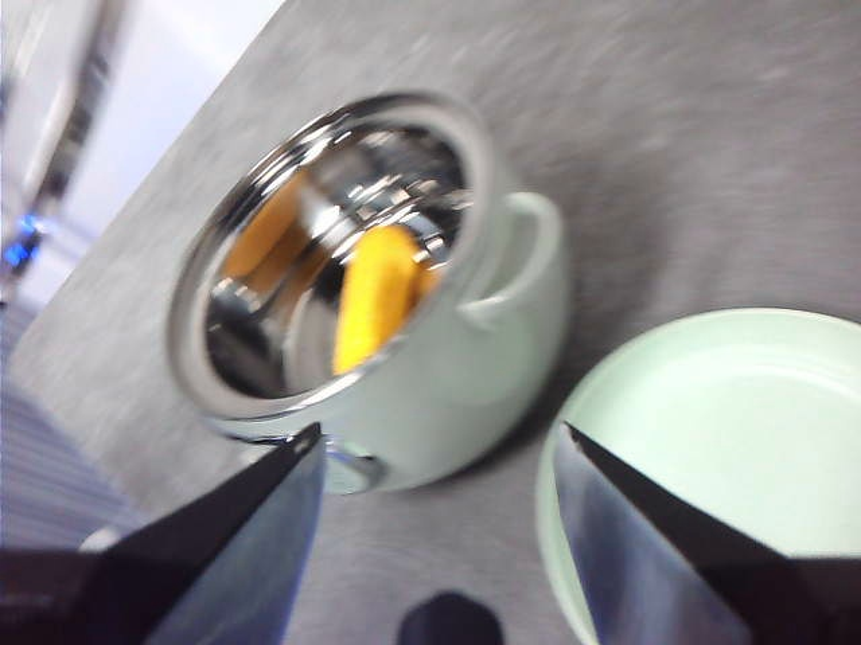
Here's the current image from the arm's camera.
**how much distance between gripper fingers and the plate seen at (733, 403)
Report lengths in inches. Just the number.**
9.4

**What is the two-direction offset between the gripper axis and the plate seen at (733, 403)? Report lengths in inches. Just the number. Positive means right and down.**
6.0, 3.2

